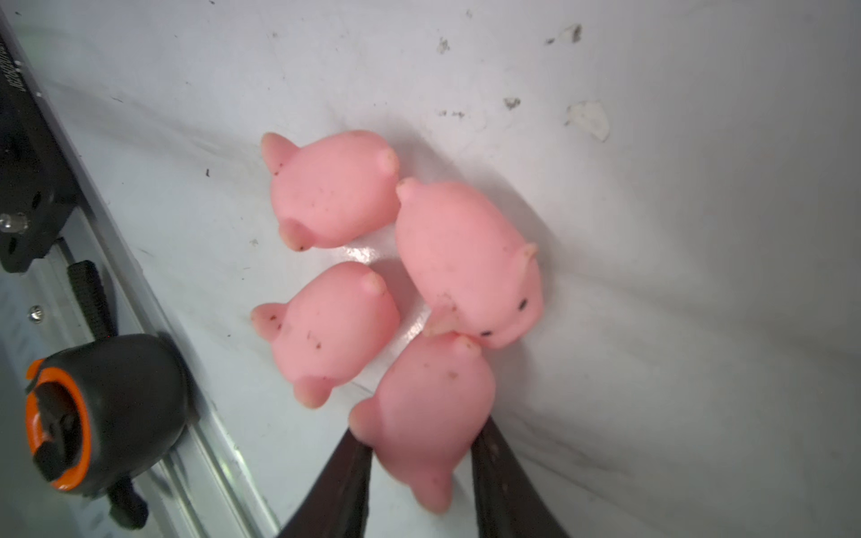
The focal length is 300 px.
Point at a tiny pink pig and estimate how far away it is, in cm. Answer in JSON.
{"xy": [333, 178], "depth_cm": 8.6}
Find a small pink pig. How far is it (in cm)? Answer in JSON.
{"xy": [333, 327], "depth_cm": 8.7}
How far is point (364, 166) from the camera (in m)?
0.084
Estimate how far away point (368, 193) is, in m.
0.086
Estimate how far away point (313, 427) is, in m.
0.119
